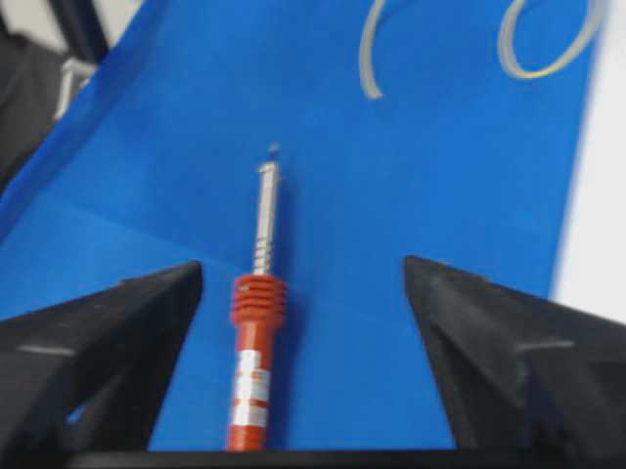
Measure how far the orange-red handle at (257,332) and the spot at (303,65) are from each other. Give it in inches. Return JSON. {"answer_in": 7.1}
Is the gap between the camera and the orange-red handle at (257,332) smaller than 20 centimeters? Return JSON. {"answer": false}
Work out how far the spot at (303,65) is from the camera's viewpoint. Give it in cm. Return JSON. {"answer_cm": 38.2}
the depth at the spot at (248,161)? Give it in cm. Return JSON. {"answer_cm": 35.1}
